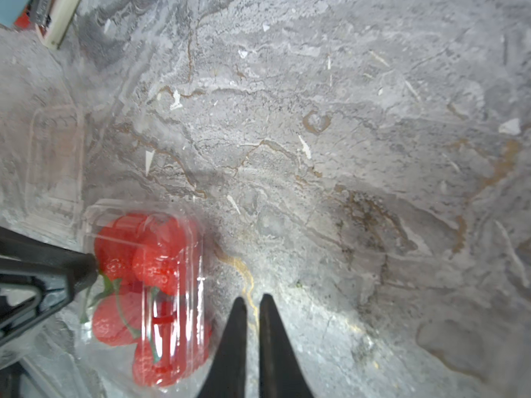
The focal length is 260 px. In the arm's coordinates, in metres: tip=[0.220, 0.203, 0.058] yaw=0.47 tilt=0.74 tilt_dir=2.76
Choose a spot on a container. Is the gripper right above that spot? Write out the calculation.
Container: pixel (145, 328)
Going straight down, the gripper lands at: (304, 272)
Error right in the picture ~ -0.083 m
Error up in the picture ~ -0.034 m
Picture right, in the arm's axes = (cos(yaw), sin(yaw)) = (cos(0.47), sin(0.47)) = (0.892, 0.453)
Picture up, in the arm's axes = (-sin(yaw), cos(yaw)) = (-0.453, 0.892)
Move = error right * picture right + error up * picture up = -0.083 * (0.892, 0.453) + (-0.034) * (-0.453, 0.892) = (-0.059, -0.068) m
New position = tip + move = (0.220, 0.203) + (-0.059, -0.068) = (0.161, 0.135) m
Distance to move = sqrt((-0.059)**2 + (-0.068)**2) = 0.090 m
Lined up (within 0.02 m)? 0.090 >= 0.02, so no
